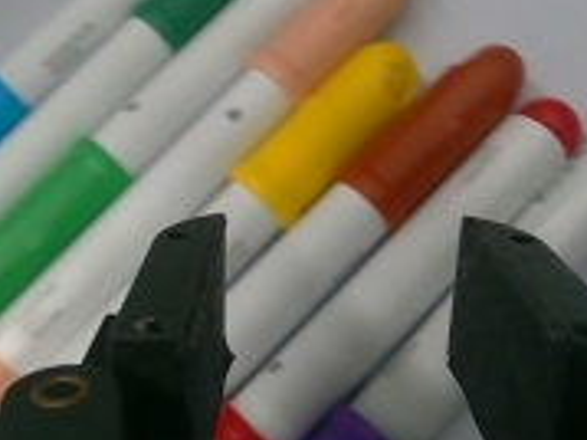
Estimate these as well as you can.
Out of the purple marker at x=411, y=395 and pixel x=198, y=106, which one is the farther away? pixel x=198, y=106
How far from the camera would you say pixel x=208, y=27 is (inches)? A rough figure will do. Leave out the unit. 7
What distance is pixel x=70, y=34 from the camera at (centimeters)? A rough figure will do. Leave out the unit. 17
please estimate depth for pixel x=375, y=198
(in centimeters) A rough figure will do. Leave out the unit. 15
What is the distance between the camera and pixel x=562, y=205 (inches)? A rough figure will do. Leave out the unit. 6
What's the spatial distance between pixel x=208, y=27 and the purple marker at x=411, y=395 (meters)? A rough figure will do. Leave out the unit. 0.09
